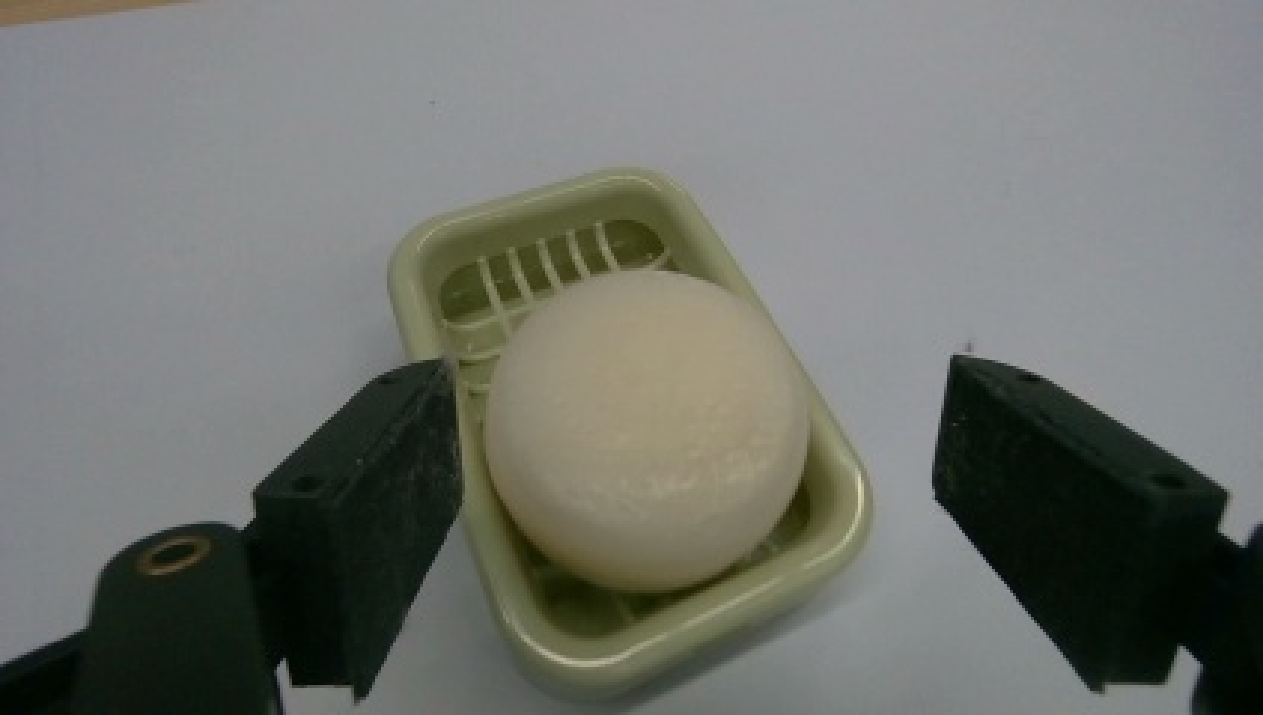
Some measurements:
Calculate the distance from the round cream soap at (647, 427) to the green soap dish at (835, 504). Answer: Roughly 5 cm.
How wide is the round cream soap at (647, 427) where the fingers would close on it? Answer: My estimate is 7 cm.
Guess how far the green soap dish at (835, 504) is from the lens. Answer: 14 cm.
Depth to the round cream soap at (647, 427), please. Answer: 13 cm from the camera.
